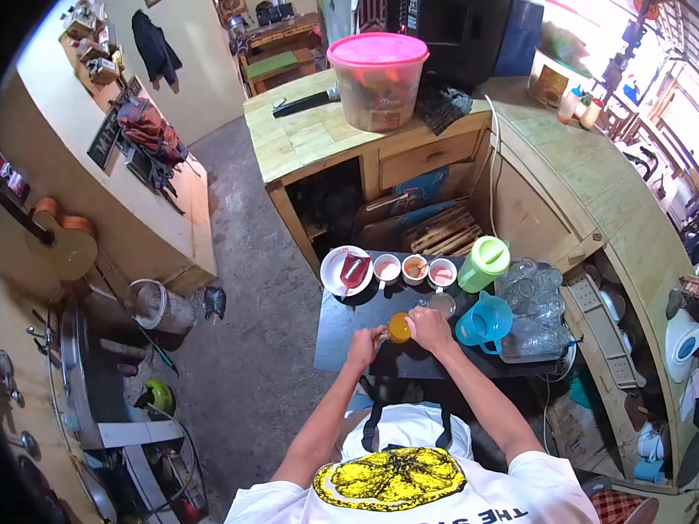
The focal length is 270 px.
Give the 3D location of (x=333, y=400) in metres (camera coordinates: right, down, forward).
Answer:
(-0.036, 0.261, 0.463)

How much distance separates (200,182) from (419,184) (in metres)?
1.850

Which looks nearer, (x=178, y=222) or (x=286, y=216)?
(x=286, y=216)

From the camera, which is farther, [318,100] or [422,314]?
[318,100]

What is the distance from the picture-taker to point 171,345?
4.764 feet

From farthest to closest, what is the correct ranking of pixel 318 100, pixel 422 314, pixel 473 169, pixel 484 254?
pixel 473 169
pixel 318 100
pixel 484 254
pixel 422 314

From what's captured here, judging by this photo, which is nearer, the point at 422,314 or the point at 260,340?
the point at 422,314

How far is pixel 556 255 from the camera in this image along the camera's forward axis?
726mm

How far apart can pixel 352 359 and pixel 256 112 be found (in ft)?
2.893

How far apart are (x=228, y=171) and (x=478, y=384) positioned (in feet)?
7.664

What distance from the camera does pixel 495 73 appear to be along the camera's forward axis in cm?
79.1

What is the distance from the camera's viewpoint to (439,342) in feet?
1.728

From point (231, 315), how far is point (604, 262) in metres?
1.983

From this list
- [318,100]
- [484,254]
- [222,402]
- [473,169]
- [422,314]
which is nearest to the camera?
[422,314]

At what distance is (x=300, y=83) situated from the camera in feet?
2.891

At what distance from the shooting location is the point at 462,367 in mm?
466

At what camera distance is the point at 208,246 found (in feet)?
5.598

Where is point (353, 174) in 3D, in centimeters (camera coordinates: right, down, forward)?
(0.9, -27.8, 82.4)

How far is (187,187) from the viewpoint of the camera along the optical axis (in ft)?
5.462

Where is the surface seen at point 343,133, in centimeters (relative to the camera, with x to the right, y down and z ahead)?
(-2.3, -36.8, 71.4)

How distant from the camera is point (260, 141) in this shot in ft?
2.454

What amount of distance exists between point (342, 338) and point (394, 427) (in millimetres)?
367

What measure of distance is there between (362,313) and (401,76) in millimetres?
681
